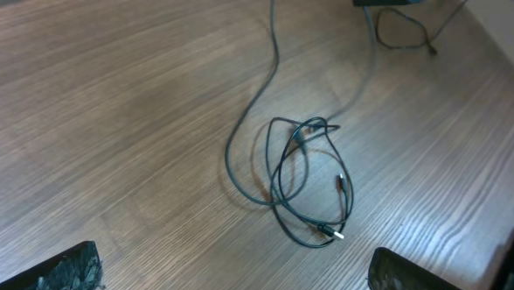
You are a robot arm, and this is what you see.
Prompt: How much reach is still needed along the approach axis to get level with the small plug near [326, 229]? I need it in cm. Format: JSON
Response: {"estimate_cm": 23.8}

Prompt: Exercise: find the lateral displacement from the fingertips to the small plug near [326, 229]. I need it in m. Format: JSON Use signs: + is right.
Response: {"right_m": 0.122}

